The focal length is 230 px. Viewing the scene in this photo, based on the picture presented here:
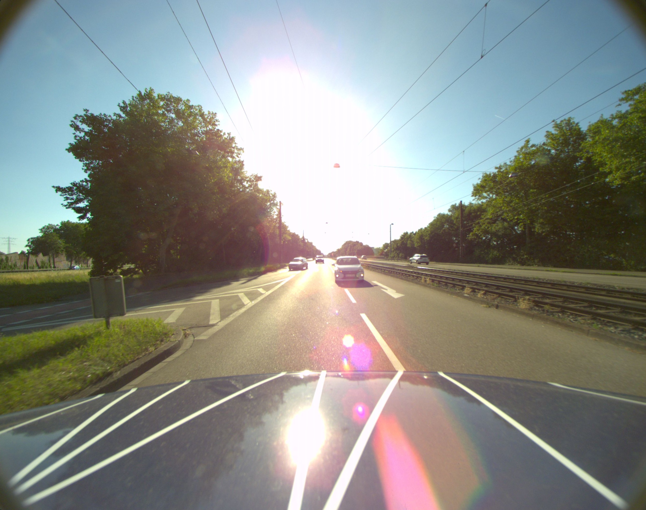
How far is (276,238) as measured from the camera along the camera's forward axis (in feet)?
164

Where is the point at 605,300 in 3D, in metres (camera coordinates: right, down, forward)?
(9.13, 1.39, 7.37)

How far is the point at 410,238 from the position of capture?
207 feet

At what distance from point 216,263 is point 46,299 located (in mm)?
20759

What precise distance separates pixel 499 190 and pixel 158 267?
4007 centimetres

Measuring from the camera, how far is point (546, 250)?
86.6ft

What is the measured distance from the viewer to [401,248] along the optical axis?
68991 millimetres

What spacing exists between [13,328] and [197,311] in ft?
15.4

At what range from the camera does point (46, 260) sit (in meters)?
68.5

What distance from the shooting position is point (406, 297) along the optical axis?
8.61 m

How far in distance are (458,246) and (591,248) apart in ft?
77.5

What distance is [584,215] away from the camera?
856 inches

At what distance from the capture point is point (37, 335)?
5.49m

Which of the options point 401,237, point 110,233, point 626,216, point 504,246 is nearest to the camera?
point 110,233

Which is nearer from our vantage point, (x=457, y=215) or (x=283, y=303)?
(x=283, y=303)

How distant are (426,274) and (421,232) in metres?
43.1

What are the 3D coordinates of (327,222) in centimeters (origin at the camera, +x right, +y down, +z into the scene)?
(68, -743, 4810)

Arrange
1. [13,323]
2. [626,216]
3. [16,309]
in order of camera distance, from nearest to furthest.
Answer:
[13,323] → [16,309] → [626,216]

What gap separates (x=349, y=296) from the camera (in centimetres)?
915

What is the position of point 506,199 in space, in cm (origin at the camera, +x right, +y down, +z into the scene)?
(2288, -727, 2851)

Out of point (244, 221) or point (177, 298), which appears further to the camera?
point (244, 221)

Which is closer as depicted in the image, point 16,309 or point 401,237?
point 16,309

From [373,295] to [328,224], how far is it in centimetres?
4174
